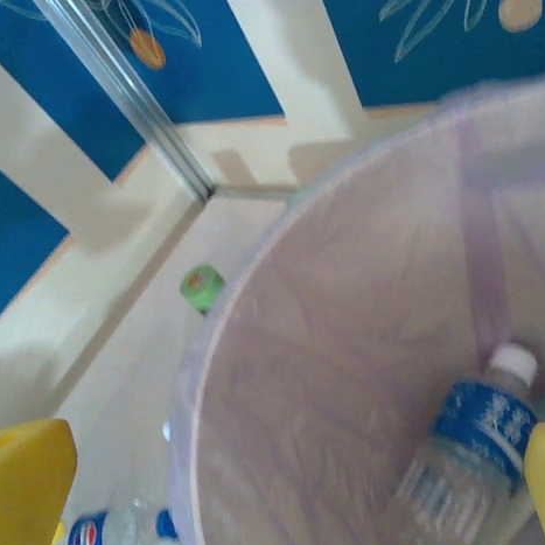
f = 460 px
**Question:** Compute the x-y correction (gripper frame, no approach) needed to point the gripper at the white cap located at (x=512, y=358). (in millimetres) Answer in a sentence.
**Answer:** The gripper should go 144 millimeters to the right and 113 millimeters down.

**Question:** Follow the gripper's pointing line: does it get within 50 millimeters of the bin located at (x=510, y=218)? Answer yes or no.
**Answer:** No.

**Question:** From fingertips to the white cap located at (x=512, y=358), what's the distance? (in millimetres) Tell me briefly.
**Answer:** Something like 258 millimeters.

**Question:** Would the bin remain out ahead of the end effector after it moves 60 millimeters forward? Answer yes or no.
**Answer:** Yes.

